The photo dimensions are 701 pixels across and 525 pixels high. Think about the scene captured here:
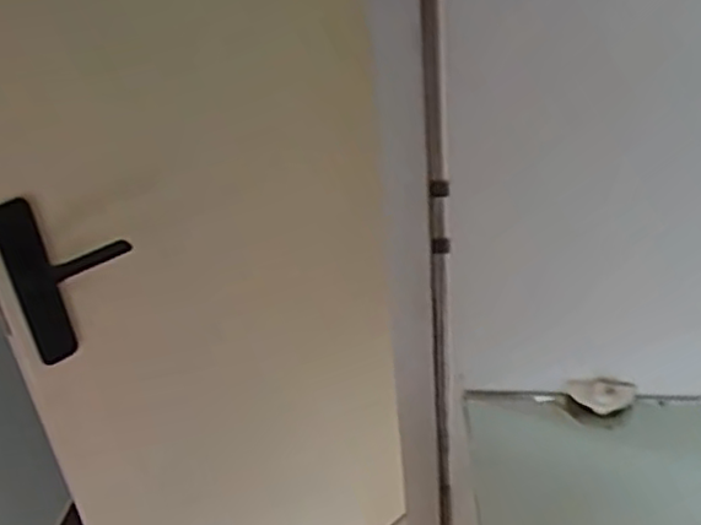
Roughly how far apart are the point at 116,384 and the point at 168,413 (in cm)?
8.5

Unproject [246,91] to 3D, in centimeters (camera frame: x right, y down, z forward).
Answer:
(-6.2, -10.2, 47.2)

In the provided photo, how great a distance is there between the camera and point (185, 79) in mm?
433

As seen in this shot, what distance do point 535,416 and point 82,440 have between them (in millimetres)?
895

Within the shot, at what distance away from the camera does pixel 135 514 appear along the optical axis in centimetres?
114.6

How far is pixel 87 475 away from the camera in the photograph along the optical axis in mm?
1103

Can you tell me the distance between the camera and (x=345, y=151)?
2.085ft

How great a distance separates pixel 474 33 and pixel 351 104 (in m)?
0.144

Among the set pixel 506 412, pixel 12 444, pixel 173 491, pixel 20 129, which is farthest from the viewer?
pixel 173 491

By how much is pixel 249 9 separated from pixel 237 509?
38.53 inches

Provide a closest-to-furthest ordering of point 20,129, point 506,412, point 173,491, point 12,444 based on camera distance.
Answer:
point 506,412 < point 20,129 < point 12,444 < point 173,491

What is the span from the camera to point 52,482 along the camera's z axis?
3.445ft

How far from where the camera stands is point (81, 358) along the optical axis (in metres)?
0.990

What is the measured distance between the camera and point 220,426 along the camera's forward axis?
1088mm

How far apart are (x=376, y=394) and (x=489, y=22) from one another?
742mm

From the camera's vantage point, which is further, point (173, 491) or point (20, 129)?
point (173, 491)

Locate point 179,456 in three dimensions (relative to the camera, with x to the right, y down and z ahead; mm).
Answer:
(-240, 273, 1110)

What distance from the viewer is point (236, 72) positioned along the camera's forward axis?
437 millimetres

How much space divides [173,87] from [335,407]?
2.392ft

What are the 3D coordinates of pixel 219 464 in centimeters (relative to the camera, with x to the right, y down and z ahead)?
(-18.8, 28.9, 113.1)

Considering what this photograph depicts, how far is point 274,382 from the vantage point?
1046 mm

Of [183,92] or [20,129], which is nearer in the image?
[183,92]

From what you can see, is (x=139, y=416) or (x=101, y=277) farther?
(x=139, y=416)
